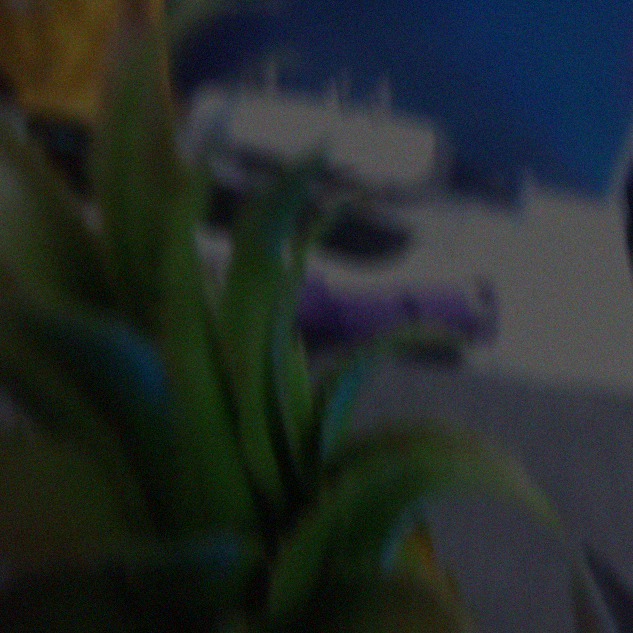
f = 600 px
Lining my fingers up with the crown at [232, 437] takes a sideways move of 1.3 cm left.
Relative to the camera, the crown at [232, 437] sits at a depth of 8.0 cm.
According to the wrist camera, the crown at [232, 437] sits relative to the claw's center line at 2.6 cm up.
